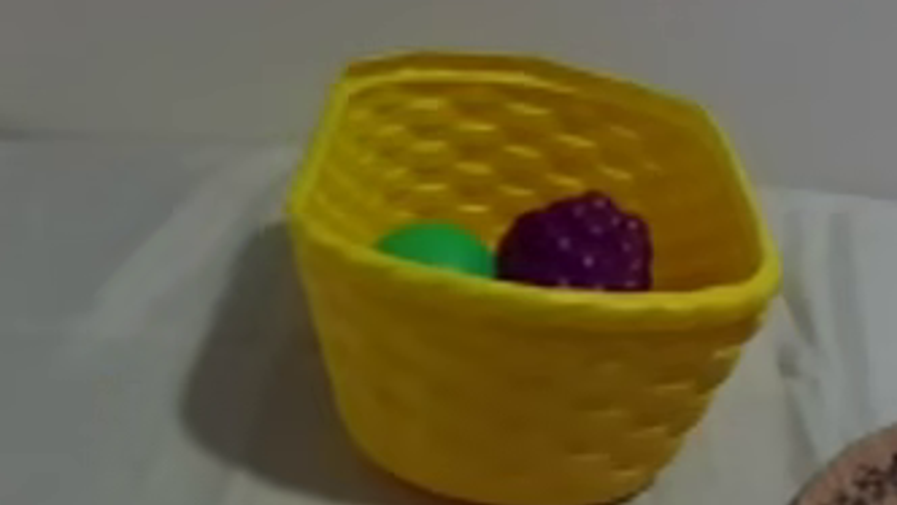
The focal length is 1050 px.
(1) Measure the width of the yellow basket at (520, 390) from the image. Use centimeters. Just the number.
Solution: 16.8
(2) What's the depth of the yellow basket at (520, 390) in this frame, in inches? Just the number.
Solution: 14.0
